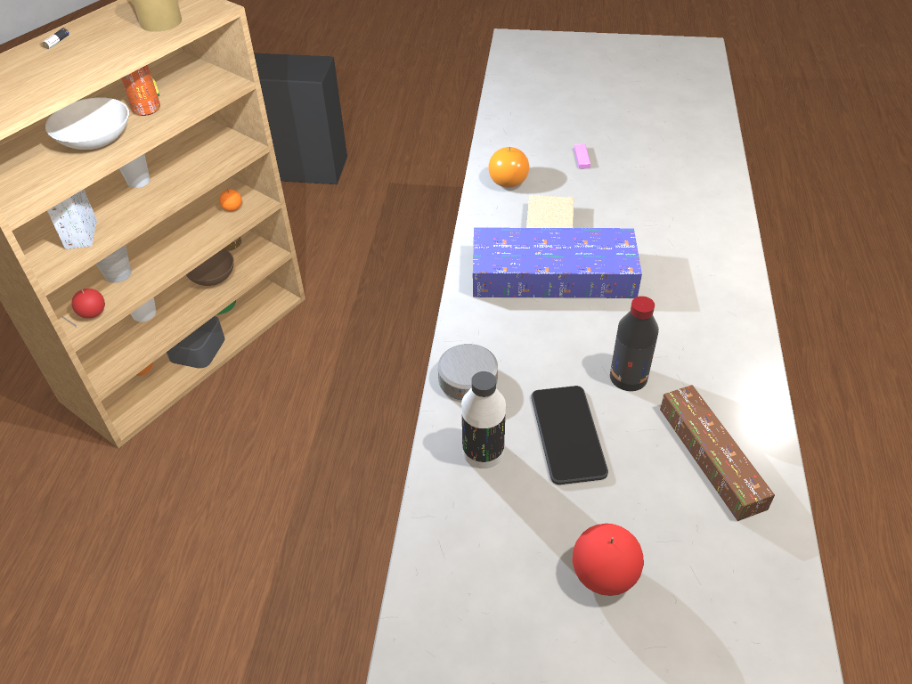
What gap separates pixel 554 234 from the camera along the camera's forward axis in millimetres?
1345

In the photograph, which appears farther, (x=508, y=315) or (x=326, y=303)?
(x=326, y=303)

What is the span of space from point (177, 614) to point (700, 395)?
4.455ft

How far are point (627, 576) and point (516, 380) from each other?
0.356m

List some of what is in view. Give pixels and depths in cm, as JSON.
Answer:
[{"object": "box", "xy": [716, 453], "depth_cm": 107.2}]

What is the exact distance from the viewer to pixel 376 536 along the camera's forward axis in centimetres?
204.5

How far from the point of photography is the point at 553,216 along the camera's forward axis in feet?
4.653

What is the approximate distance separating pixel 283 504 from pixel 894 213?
2.214 meters

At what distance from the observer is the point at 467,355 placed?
1.195m

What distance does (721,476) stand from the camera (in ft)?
3.446

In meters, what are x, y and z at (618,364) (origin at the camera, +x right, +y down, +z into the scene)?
(0.225, 0.031, 1.165)

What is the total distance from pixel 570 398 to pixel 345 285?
62.48 inches

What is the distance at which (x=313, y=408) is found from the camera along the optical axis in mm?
2320

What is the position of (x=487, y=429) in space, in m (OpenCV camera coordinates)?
(0.039, 0.109, 1.045)

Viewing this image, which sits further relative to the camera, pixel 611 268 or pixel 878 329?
pixel 878 329

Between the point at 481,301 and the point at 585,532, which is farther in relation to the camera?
the point at 481,301

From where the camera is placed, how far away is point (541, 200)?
1.449 meters

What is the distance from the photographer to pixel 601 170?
1.547 meters
